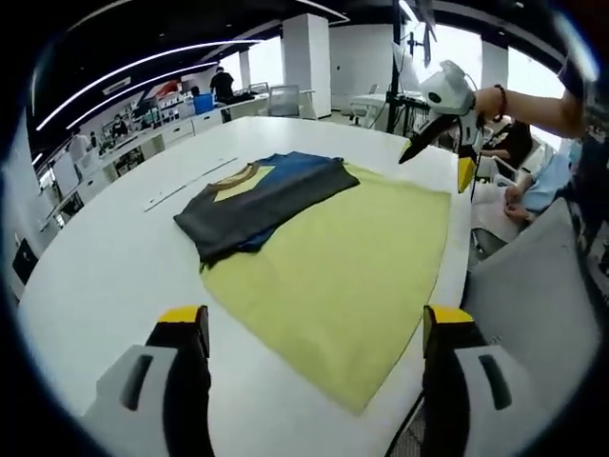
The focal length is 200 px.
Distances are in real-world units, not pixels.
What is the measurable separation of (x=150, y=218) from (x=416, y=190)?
0.542 m

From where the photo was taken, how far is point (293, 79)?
3.784 m

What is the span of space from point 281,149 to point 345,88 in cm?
507.5

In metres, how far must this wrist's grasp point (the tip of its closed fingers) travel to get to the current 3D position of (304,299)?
0.077

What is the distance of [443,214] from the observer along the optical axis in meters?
0.287

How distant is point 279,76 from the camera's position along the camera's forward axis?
437.6 centimetres

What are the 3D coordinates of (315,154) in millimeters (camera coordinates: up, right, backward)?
(172, 5, -485)

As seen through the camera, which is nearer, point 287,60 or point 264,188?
point 264,188

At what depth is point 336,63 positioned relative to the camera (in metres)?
3.963

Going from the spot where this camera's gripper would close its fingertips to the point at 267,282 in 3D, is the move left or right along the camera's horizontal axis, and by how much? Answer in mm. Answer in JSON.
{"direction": "left", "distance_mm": 48}

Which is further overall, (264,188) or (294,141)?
(294,141)

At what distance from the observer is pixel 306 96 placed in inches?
130.01

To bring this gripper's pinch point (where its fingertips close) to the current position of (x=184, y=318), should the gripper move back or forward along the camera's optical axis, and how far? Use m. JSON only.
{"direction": "back", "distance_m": 0.051}

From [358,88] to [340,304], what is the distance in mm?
5363

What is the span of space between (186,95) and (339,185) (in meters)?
5.750

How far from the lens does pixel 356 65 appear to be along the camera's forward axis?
3755 millimetres

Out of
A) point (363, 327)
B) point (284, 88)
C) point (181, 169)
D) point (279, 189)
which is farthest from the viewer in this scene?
point (284, 88)

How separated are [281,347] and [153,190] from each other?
523 mm

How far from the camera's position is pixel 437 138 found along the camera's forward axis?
0.274 m

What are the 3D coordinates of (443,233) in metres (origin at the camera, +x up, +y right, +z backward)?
(-0.016, 0.195, -0.254)

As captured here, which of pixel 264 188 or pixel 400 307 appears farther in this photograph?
pixel 264 188

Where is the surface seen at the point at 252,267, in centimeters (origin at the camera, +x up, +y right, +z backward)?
(-5.2, -7.3, -23.0)

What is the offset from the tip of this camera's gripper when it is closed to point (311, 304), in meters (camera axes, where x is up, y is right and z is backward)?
(-0.031, 0.001, -0.068)

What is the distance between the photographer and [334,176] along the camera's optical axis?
381 mm

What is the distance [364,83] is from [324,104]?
1.179m

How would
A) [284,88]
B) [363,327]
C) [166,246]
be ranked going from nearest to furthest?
1. [363,327]
2. [166,246]
3. [284,88]

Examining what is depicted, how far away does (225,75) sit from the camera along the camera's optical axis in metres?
3.435
